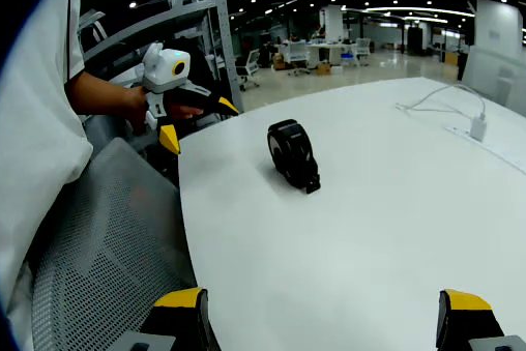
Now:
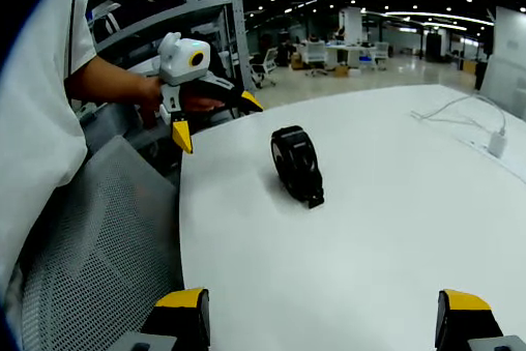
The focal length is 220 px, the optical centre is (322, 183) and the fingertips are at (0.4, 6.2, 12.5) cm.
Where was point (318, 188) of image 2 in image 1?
[314, 175]
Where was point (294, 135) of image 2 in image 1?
[290, 127]
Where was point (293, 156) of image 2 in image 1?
[291, 146]
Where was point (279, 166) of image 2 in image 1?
[276, 157]
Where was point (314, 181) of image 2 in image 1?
[310, 169]
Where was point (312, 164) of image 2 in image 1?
[307, 153]
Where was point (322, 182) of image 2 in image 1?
[318, 169]
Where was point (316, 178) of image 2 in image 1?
[312, 166]
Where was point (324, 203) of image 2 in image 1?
[321, 189]
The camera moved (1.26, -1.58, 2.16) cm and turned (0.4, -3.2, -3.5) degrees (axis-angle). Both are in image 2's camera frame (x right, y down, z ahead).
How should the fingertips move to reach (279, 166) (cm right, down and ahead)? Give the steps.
In image 1: (276, 157)
Lens distortion: too large to triangulate
Depth ≈ 31.7 cm
Right of the camera ≈ -6.4 cm
Down from the camera ≈ -2.6 cm
Offset = (right, down, depth) − fingertips = (-6.4, -2.6, 31.7) − (0.4, 6.2, 12.5) = (-6.8, -8.8, 19.2) cm
Between the fingers? no
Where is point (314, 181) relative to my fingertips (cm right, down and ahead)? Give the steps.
In image 1: (310, 169)
Lens distortion: small
With the camera's turn undone = (310, 169) rotated by (-0.4, 3.2, 3.5) degrees = (323, 170)
Disparity in y = 170 − 181 = -11 px
Pixels from centre = 170 − 183 = -13 px
Depth = (focal length × move down − pixels from centre × move ahead) ÷ disparity = (220 × (-1.58) − (-13) × 2.16) ÷ (-11) = (-347.6 − (-28.08)) ÷ (-11) = -319.52 ÷ (-11) = 29.0 cm
Right of the camera = (x − centre x) × depth ÷ focal length = (314 − 322) × 29.0 ÷ 220 = -1.1 cm
Down from the camera = (y − centre y) × depth ÷ focal length = (181 − 183) × 29.0 ÷ 220 = -0.3 cm
Offset = (right, down, depth) − fingertips = (-1.1, -0.3, 29.0) − (0.4, 6.2, 12.5) = (-1.5, -6.5, 16.5) cm
Between the fingers? no
